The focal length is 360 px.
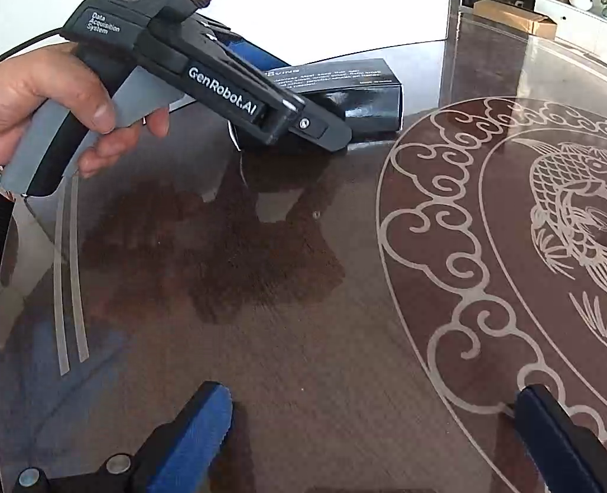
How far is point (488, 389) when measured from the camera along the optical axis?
95 mm

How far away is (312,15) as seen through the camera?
307 mm

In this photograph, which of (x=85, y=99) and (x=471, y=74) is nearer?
(x=85, y=99)

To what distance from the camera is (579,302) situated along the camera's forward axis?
0.357ft

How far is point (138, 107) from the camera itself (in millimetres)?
150

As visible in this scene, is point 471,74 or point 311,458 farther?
point 471,74

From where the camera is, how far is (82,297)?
0.15m

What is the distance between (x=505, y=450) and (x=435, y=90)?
24.1 cm

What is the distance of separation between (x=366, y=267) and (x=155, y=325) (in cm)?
8.5

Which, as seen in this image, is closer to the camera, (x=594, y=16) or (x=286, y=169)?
(x=286, y=169)

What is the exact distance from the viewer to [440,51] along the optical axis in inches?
12.32

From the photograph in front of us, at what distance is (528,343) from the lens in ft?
0.34

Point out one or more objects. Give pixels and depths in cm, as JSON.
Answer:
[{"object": "black box", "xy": [364, 88], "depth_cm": 18.4}]

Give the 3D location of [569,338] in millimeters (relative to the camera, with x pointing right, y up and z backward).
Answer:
(93, -31, -100)

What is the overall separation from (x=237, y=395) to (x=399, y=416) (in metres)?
0.05

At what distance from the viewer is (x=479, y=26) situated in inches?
16.19

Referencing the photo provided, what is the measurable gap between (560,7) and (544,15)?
167 mm

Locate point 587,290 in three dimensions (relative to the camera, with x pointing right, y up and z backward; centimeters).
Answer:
(11.1, -1.5, -11.2)
